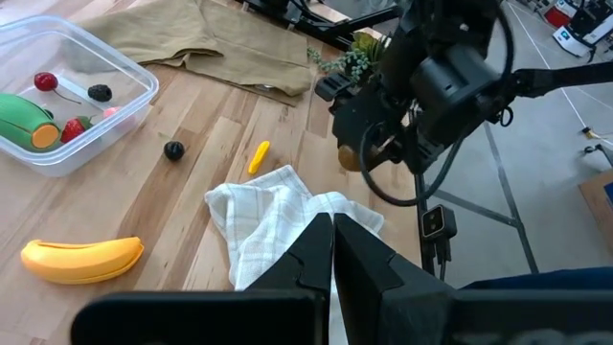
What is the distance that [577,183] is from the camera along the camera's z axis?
2.762 m

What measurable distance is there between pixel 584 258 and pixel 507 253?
2.568 feet

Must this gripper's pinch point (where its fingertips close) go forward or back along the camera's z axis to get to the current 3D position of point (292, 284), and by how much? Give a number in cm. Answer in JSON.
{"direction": "back", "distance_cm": 5.0}

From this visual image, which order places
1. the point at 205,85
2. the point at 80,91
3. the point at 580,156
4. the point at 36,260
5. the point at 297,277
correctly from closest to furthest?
the point at 297,277 → the point at 36,260 → the point at 80,91 → the point at 205,85 → the point at 580,156

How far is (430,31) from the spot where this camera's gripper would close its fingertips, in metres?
0.260

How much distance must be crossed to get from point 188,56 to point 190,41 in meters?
0.032

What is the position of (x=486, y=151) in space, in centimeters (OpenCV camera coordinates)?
(141.9, -18.6, 246.5)

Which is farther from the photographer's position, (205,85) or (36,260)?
(205,85)

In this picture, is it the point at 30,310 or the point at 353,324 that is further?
the point at 30,310

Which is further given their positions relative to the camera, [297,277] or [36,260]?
[36,260]

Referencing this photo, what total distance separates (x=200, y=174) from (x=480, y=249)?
1861 mm

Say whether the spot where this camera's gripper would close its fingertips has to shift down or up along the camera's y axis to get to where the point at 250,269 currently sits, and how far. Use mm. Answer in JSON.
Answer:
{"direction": "down", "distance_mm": 69}

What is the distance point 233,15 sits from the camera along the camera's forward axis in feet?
2.093

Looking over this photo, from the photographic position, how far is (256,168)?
44.4 cm

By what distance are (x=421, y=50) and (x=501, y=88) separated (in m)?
0.082

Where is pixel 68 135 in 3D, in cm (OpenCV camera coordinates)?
(-27.1, -4.5, 34.7)

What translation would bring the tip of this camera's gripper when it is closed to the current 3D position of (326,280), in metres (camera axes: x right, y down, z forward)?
(-0.007, 0.002, -0.048)

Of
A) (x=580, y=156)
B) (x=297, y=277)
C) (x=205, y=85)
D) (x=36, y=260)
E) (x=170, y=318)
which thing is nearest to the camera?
(x=170, y=318)

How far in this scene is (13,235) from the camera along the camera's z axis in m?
0.297

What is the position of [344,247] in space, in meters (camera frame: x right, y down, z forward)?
(0.010, 0.019, 0.083)

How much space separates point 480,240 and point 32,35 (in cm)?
209.5

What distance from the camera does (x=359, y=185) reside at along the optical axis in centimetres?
51.1

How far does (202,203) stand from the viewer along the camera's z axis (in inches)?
15.35

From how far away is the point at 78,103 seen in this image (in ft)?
1.302

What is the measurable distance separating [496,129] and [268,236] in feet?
9.848

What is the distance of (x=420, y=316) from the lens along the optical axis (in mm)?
45

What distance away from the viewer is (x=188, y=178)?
40.0 centimetres
